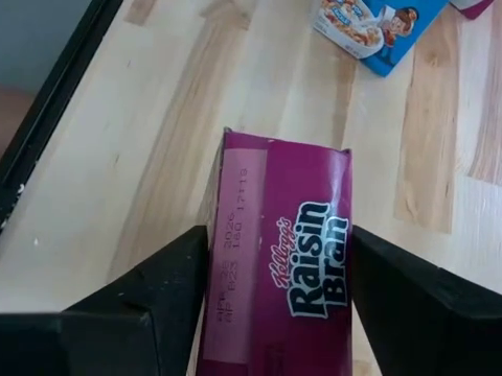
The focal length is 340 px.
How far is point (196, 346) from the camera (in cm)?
8.4
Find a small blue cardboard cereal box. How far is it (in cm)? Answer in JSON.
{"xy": [374, 27], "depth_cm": 23.6}
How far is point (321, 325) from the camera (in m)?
0.084
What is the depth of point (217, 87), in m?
0.243
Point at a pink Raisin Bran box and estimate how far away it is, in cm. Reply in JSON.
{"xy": [277, 313], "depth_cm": 8.3}
